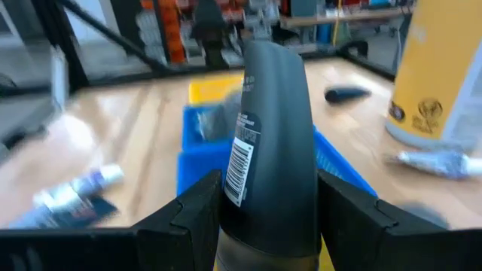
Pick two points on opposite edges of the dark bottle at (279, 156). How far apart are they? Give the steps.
Actual size ≈ 3.1 cm
Opposite edges: (230, 156), (314, 156)
Size in pixels = 314 − 230 = 84 px
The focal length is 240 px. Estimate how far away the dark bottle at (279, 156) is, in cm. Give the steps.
Depth = focal length × actual size ÷ size in pixels = 240 × 3.1 ÷ 84 = 8.9 cm
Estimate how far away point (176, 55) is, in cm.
264.2
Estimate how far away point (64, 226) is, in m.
0.23
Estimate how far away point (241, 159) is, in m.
0.09
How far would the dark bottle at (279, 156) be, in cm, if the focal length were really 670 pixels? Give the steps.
Depth = focal length × actual size ÷ size in pixels = 670 × 3.1 ÷ 84 = 24.7 cm
